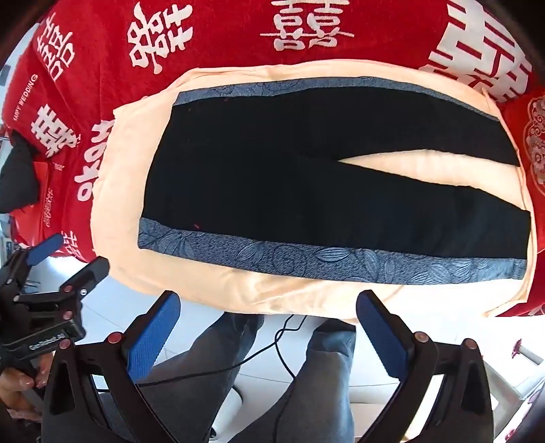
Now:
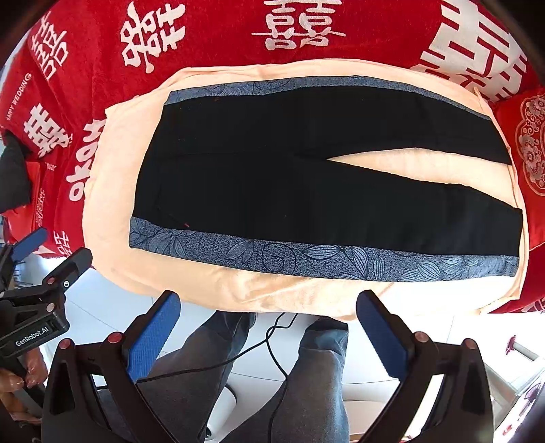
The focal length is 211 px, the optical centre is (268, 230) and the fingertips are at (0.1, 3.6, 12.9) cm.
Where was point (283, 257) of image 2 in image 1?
[294, 259]
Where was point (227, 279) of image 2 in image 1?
[237, 280]
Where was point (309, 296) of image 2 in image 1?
[319, 299]
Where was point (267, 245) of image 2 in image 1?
[278, 247]
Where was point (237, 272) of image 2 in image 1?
[247, 274]
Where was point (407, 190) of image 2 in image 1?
[417, 192]
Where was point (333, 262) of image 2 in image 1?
[344, 264]
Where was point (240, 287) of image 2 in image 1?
[250, 289]
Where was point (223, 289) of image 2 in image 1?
[233, 290]
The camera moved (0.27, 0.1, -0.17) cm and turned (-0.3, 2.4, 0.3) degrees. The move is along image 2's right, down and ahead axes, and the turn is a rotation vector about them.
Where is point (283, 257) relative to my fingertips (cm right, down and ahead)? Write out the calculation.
Match in image 1: (294, 259)
Lens distortion: small
Corrected for the turn = (294, 259) rotated by (0.3, -2.4, -0.3) degrees = (285, 258)
Disparity in x = 285 − 283 = 2 px, too small to triangulate
Depth by eye ≈ 29.5 cm
Right of the camera = (x − centre x) × depth ÷ focal length = (283 − 268) × 29.5 ÷ 211 = 2.1 cm
Down from the camera = (y − centre y) × depth ÷ focal length = (257 − 230) × 29.5 ÷ 211 = 3.8 cm
From the fingertips = (right, down, depth) − fingertips = (2.1, 3.8, 29.5) − (0.1, 3.6, 12.9) = (2.0, 0.2, 16.6) cm
Would the fingertips close on that exact spot? no
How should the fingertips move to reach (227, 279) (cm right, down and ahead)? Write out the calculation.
Match in image 1: (237, 280)
Lens distortion: small
Corrected for the turn = (237, 280) rotated by (0.3, -2.4, -0.3) degrees = (228, 279)
Disparity in x = 228 − 227 = 1 px, too small to triangulate
Depth by eye ≈ 33.4 cm
Right of the camera ≈ -6.7 cm
Down from the camera ≈ 7.9 cm
From the fingertips = (right, down, depth) − fingertips = (-6.7, 7.9, 33.4) − (0.1, 3.6, 12.9) = (-6.8, 4.3, 20.5) cm
Would the fingertips close on that exact spot? no
